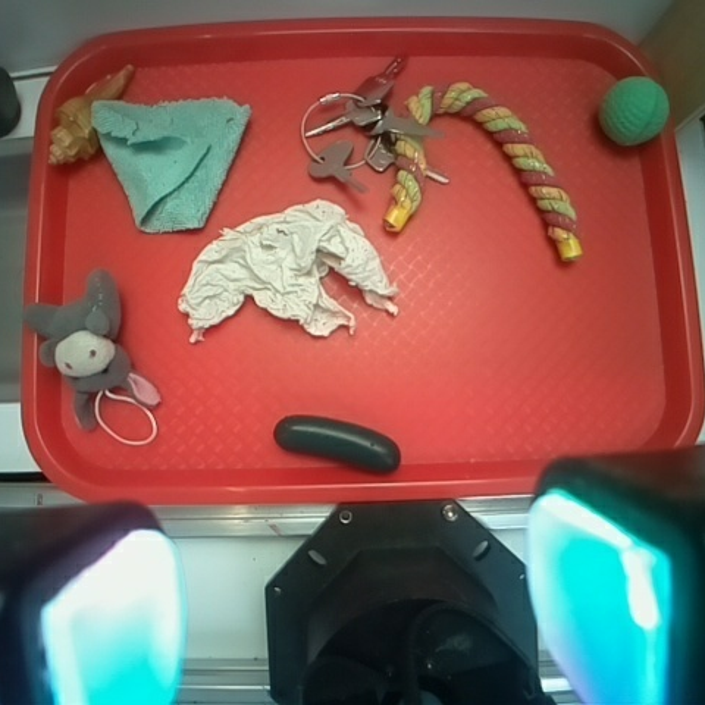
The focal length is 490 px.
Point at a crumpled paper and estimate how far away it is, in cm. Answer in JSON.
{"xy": [285, 268], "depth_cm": 28.0}
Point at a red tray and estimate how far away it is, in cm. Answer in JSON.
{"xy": [677, 295], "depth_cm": 29.6}
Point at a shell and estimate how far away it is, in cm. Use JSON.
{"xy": [75, 131], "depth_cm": 28.8}
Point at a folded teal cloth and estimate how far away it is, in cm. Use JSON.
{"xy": [178, 157], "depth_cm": 29.8}
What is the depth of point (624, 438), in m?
0.297
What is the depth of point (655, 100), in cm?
28.8
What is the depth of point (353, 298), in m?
0.299
